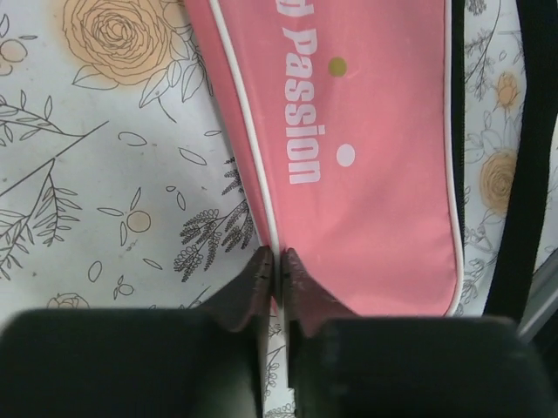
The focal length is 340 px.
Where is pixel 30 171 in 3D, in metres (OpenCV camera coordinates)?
(-0.094, -0.015, 0.126)

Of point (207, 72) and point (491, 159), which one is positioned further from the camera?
point (491, 159)

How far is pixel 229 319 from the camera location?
0.07 metres

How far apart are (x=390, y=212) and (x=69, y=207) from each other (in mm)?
141

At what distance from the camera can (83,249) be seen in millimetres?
132

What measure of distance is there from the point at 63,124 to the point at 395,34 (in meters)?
0.15

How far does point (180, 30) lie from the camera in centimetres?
14.2

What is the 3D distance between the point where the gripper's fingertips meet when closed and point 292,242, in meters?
0.01

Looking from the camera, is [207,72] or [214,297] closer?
[214,297]

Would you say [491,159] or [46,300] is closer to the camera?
[46,300]

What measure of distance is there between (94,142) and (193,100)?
4.3cm

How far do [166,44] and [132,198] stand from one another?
66 mm

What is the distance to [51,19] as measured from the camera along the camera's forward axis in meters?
0.13

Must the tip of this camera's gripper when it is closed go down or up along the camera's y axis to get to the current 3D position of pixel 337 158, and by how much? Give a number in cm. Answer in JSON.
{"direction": "up", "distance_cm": 4.4}

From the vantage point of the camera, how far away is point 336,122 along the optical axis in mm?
157

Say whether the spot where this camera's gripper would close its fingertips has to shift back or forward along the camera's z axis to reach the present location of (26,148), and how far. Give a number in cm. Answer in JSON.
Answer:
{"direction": "back", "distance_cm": 2.4}

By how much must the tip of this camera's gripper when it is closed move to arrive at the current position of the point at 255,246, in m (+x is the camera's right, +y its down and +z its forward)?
(-0.009, -0.003, 0.006)

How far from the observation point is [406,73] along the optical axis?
0.17 m

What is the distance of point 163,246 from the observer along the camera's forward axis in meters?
0.14

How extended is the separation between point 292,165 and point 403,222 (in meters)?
0.06

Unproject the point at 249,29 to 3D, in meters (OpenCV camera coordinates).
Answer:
(-0.013, -0.076, 0.141)

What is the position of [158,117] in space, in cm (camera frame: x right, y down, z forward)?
(-5.0, -3.9, 14.0)

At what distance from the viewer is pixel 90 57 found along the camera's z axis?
5.16 inches

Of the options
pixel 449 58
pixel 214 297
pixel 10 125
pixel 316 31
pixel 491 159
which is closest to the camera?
pixel 214 297

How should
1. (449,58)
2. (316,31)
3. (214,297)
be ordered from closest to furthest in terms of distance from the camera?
(214,297), (316,31), (449,58)

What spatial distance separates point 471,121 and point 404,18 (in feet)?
0.24

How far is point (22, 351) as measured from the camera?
0.03 meters
